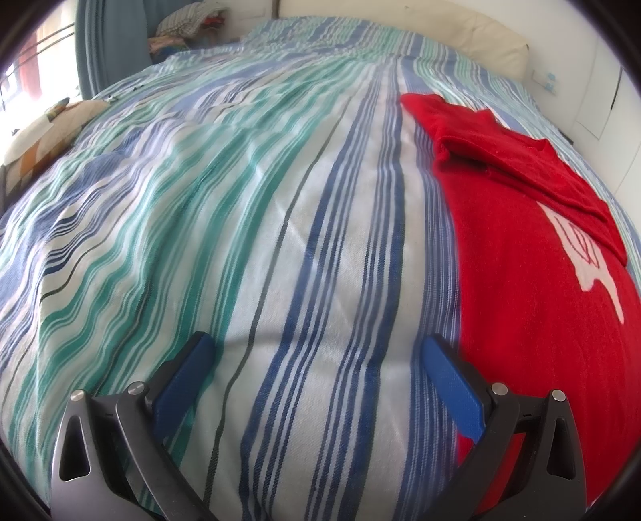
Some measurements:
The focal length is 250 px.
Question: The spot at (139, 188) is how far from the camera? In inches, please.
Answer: 5.2 inches

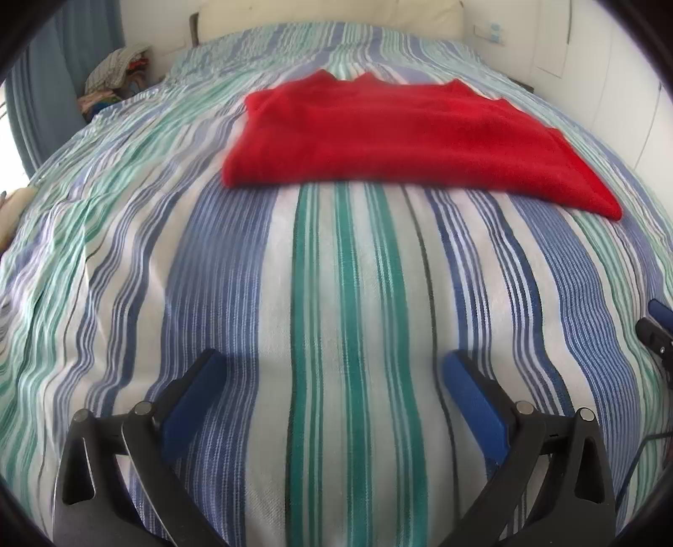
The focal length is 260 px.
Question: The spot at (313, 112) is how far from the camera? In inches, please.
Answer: 7.2 inches

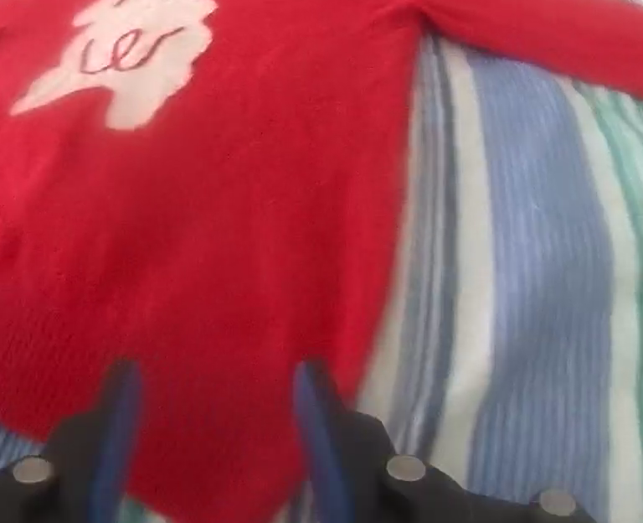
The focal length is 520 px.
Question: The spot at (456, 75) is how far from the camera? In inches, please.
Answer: 10.4 inches

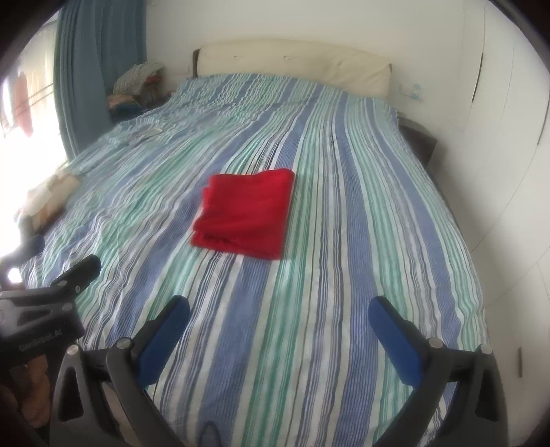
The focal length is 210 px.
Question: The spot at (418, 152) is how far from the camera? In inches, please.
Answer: 50.4 inches

